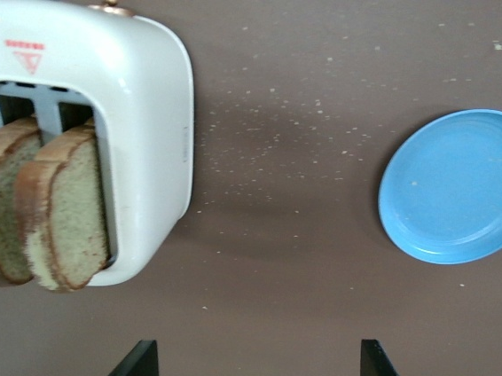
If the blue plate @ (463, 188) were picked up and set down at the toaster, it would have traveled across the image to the left.
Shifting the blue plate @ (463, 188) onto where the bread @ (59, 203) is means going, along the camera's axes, 366 millimeters left, 27 millimeters down and 207 millimeters back.
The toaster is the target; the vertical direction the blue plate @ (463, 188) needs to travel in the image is up.
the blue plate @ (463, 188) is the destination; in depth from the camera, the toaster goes farther
